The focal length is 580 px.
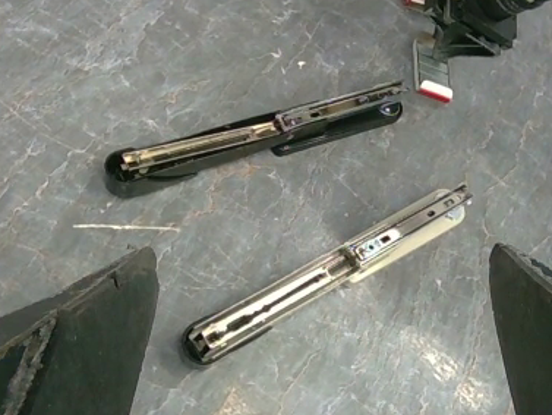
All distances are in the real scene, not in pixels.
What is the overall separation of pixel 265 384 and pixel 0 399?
319 millimetres

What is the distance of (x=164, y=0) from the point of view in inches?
19.93

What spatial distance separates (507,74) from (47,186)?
1.674 ft

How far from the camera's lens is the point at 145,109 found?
45.0cm

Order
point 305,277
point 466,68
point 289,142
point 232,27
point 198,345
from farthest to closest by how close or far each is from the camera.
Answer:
1. point 466,68
2. point 232,27
3. point 289,142
4. point 305,277
5. point 198,345

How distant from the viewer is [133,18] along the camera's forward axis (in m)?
0.486

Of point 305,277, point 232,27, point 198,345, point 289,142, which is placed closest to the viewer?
point 198,345

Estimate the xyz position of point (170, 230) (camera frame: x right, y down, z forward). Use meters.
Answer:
(-0.073, 0.016, 0.413)

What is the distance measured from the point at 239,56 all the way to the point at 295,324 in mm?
242

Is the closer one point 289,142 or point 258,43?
point 289,142

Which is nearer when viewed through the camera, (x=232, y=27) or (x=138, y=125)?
(x=138, y=125)

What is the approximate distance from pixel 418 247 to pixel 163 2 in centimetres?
30.6

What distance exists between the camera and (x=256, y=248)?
430 millimetres

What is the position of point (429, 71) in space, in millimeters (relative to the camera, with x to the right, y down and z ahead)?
(161, -142, 583)

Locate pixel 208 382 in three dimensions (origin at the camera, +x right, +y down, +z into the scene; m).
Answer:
(-0.042, 0.111, 0.375)

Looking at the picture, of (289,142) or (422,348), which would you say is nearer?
(422,348)

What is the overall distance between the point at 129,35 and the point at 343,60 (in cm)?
20.1

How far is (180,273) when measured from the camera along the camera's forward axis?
40.2cm

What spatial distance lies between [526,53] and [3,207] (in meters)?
0.599

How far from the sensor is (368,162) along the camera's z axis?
1.662 feet

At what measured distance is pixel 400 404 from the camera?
1.359 feet

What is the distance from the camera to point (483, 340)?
0.463 metres

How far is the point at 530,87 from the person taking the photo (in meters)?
0.651
